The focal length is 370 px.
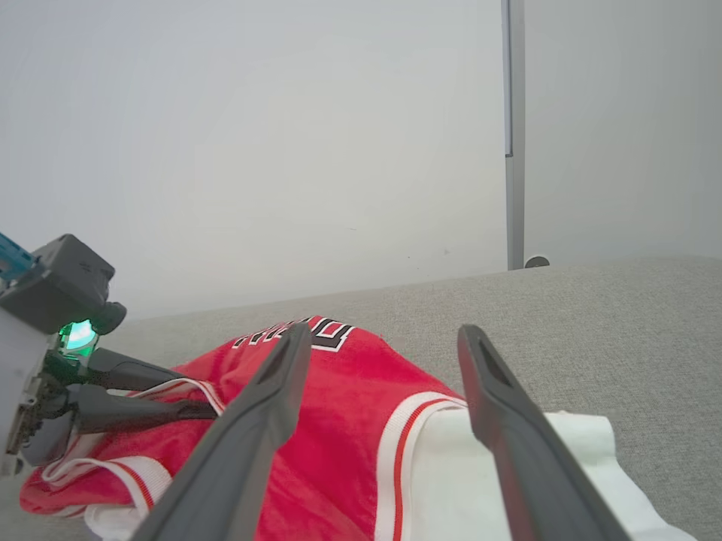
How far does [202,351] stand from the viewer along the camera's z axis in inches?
14.65

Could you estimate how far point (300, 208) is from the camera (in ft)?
1.944

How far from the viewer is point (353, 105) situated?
0.526 m

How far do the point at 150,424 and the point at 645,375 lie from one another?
0.318m

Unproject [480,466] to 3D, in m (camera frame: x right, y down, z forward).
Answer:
(0.058, 0.095, 0.176)

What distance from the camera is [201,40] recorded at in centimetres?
50.6

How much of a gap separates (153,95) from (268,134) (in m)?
0.172

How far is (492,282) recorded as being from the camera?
1.258ft

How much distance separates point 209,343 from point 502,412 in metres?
0.363

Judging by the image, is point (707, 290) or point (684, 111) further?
point (684, 111)

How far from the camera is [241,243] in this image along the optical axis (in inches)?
24.53

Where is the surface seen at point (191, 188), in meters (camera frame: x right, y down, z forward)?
(-0.265, -0.129, 0.590)

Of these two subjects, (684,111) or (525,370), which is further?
(684,111)

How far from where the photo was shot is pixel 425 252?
1.995 ft

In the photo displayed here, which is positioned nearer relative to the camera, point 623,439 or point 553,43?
point 623,439

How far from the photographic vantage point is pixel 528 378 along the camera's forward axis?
0.254 metres

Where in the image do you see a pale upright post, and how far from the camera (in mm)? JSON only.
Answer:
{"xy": [512, 135], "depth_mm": 529}

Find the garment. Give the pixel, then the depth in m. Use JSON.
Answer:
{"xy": [350, 406], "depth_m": 0.195}

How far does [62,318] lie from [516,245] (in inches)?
22.77
